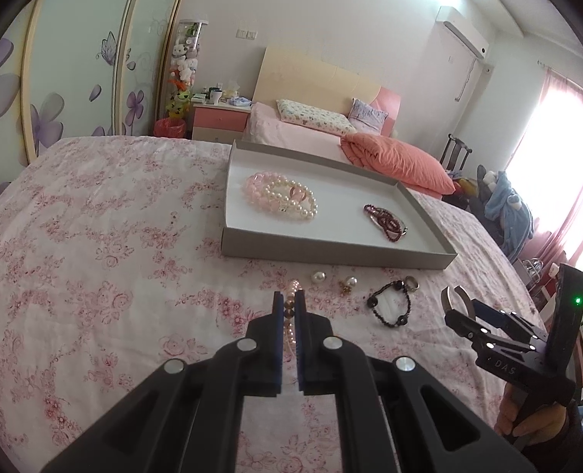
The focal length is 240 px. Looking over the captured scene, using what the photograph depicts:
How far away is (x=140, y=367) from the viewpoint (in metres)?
0.116

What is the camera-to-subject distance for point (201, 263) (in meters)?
0.199

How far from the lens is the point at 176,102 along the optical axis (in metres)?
1.581

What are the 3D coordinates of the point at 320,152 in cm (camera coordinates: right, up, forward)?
(18.0, 52.5, 139.4)

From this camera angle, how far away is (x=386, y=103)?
80.43 inches

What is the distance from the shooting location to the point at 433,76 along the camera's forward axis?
1898mm

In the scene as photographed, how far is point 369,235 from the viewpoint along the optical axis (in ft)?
1.021

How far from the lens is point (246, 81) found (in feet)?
5.843

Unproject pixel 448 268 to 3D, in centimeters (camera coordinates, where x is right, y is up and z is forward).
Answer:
(25.8, -5.2, 32.3)

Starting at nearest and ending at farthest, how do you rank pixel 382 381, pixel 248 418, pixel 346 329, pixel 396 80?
pixel 382 381
pixel 248 418
pixel 346 329
pixel 396 80

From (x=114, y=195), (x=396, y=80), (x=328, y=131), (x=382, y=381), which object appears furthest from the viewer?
(x=396, y=80)

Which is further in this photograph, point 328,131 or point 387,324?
point 328,131

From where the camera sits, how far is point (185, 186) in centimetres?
27.2

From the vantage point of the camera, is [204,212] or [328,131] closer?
[204,212]

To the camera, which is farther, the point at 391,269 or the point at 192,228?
the point at 391,269

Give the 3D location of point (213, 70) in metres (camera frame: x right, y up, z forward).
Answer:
(-0.694, 1.490, 1.641)

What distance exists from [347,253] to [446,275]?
0.668ft

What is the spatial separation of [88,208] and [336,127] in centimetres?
186.0

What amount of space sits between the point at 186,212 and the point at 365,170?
323 millimetres

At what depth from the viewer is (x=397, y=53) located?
1.709 metres

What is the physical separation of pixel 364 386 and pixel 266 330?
0.042 metres

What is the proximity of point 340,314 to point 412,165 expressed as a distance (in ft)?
4.319

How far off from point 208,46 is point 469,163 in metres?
3.171
